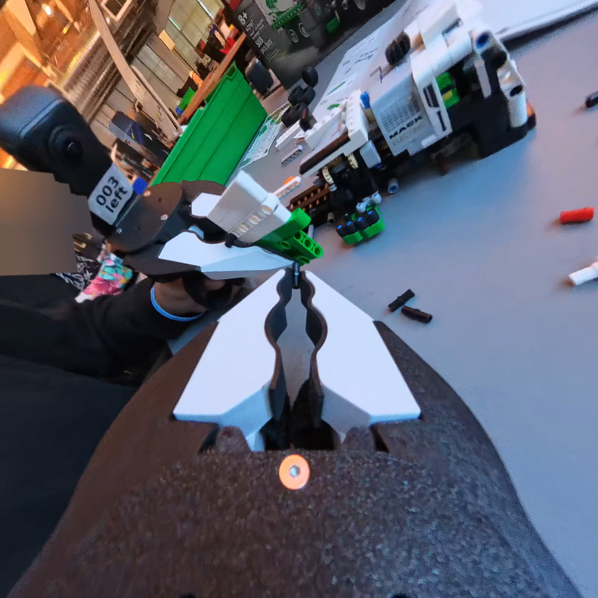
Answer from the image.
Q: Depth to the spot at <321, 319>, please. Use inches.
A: 3.8 inches.
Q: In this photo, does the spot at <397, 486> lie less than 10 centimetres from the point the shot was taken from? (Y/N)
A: Y.
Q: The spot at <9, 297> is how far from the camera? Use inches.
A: 27.9 inches.
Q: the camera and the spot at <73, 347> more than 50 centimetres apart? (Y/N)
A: N.
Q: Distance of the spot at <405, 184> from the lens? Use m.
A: 0.190 metres.
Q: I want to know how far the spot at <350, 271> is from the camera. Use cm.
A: 19.0 centimetres.
